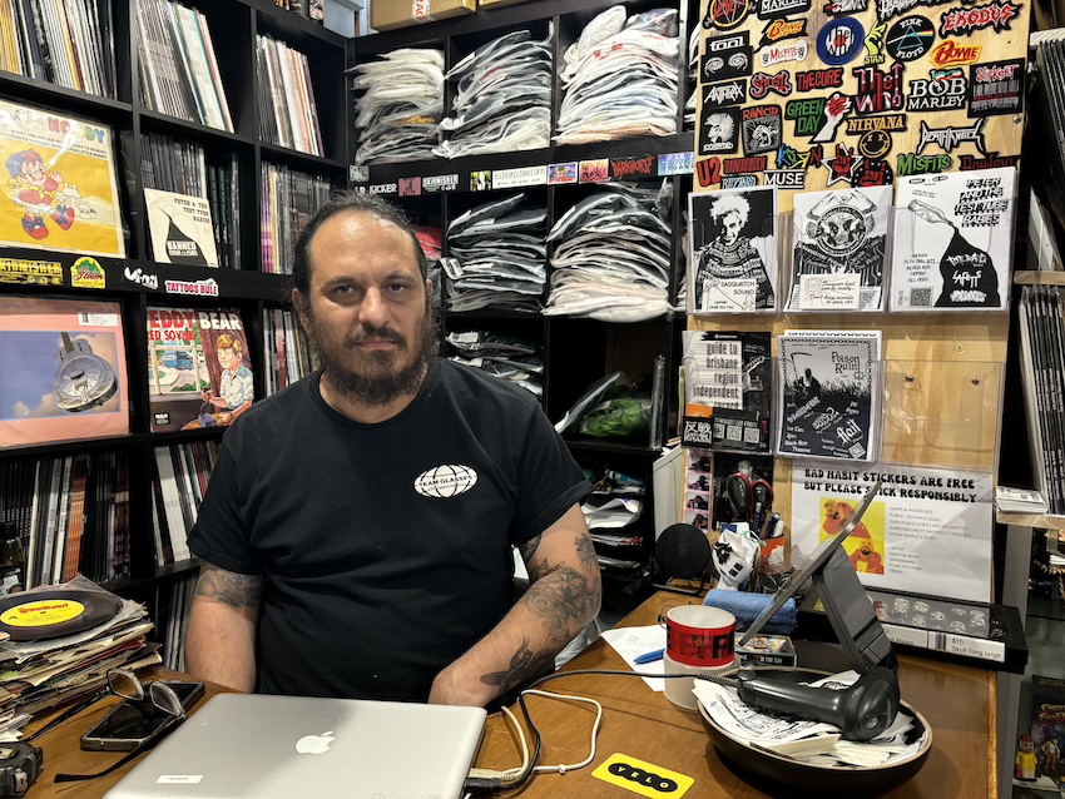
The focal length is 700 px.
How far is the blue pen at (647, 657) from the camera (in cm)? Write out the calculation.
Edge pixels: (633, 661), (664, 653)
Physical size across the line of sight ~ 5.5 cm
Size in the image = sqrt((664 - 633)**2 + (661 - 653)**2) = 32 px
Depth = focal length * physical size / size in the image = 700 * 5.5 / 32 = 120.3 cm
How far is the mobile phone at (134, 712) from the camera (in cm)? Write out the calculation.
Edge pixels: (93, 751), (191, 681)
Physical size across the line of sight ~ 16.0 cm
Size in the image = sqrt((191 - 93)**2 + (751 - 681)**2) = 120 px
Depth = focal length * physical size / size in the image = 700 * 16.0 / 120 = 93.3 cm
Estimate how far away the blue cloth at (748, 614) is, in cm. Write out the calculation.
Edge pixels: (702, 604), (796, 614)
Physical size across the line of sight ~ 17.3 cm
Size in the image = sqrt((796 - 702)**2 + (614 - 604)**2) = 95 px
Depth = focal length * physical size / size in the image = 700 * 17.3 / 95 = 127.5 cm
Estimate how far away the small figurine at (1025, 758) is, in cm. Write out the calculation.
Edge pixels: (1027, 734), (1024, 781)
Physical size across the line of sight ~ 11.7 cm
Size in the image = sqrt((1027 - 1024)**2 + (781 - 734)**2) = 47 px
Depth = focal length * physical size / size in the image = 700 * 11.7 / 47 = 174.3 cm
